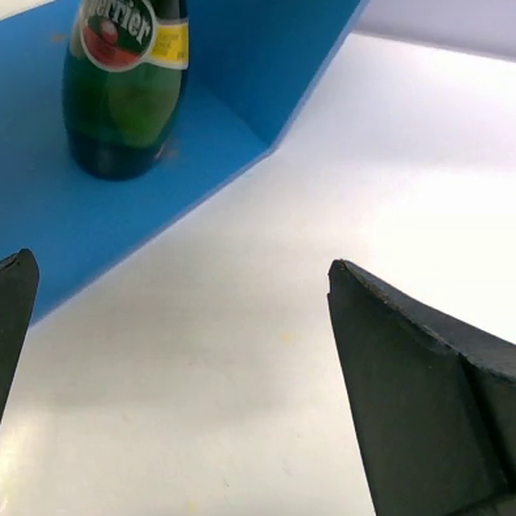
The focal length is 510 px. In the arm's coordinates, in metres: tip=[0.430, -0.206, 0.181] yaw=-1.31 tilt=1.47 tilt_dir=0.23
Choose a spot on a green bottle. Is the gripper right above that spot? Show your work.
Green bottle: at (126, 73)
Where the gripper would land: (108, 395)
Gap right in the picture ≈ -0.020 m, ignoring height (the point only appears right of the landing spot because of the viewpoint)
Gap up in the picture ≈ 0.127 m
Picture right, in the arm's axes = (cos(yaw), sin(yaw)) = (cos(-1.31), sin(-1.31)) = (0.258, -0.966)
Picture up, in the arm's axes = (-sin(yaw), cos(yaw)) = (0.966, 0.258)
Move = gap right * picture right + gap up * picture up = -0.020 * (0.258, -0.966) + 0.127 * (0.966, 0.258) = (0.118, 0.052) m
Target = tip + move = (0.430, -0.206) + (0.118, 0.052) = (0.548, -0.154) m
Distance to move = sqrt(0.118^2 + 0.052^2) = 0.129 m
Lined up (within 0.02 m)? 0.129 >= 0.02, so no
